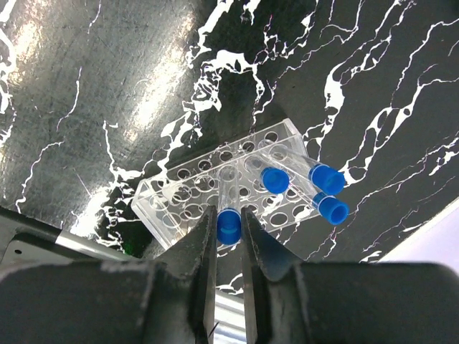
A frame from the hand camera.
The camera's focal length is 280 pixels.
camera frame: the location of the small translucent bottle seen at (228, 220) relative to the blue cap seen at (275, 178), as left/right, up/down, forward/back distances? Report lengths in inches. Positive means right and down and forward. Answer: -0.9, +0.8, -0.2
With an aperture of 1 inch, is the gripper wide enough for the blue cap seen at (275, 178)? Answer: yes
